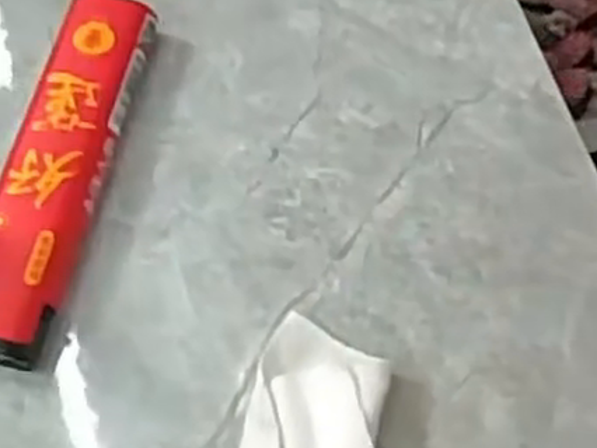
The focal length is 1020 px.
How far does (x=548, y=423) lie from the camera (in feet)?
0.598

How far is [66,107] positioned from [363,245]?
6.4cm

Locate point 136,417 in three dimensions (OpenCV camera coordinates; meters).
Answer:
(-0.030, 0.036, 0.184)

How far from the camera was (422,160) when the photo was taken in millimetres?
205

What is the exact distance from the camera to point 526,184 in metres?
0.203

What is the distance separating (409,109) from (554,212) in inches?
1.42

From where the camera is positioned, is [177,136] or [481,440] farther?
[177,136]

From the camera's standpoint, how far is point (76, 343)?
0.626 feet

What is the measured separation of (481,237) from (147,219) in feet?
0.215

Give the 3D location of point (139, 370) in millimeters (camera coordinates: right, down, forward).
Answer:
(-30, 27, 189)

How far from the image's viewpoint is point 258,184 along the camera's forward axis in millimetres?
204

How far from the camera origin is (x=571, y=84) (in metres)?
0.489

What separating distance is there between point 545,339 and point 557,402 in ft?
0.040

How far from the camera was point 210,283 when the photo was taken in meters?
0.195

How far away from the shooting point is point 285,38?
218 millimetres

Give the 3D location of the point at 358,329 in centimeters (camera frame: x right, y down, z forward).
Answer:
(1.1, 2.0, 19.1)

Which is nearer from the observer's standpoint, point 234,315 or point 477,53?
point 234,315

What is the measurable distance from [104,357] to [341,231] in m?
0.052

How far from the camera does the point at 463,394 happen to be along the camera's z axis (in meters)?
0.185

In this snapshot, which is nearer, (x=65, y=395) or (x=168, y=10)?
(x=65, y=395)
